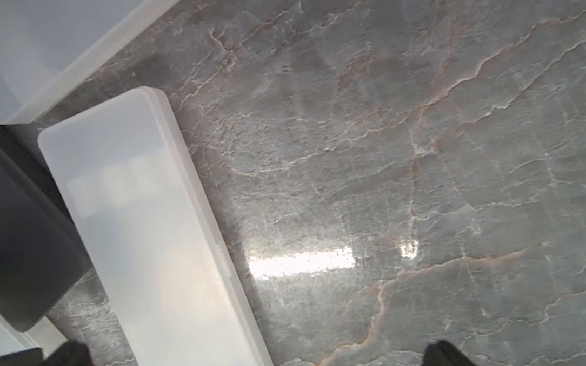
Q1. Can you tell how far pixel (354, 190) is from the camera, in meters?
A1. 0.210

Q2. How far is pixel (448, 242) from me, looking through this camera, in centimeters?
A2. 21.8

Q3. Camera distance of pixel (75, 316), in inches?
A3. 9.0

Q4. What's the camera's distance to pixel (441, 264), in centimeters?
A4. 22.1

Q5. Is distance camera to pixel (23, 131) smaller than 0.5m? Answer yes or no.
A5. Yes.

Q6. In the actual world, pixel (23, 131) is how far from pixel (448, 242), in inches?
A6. 10.0

